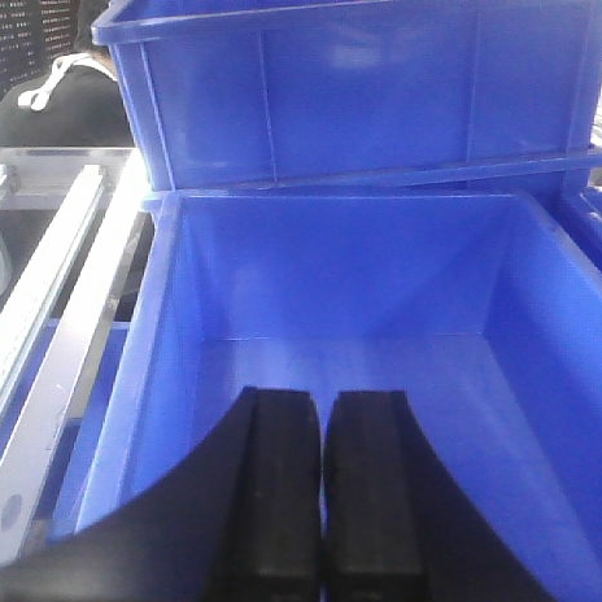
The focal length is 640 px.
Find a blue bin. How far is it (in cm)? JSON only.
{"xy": [258, 91], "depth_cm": 56.9}
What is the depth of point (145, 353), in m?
0.399
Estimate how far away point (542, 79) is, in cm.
58.4
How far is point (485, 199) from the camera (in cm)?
60.8
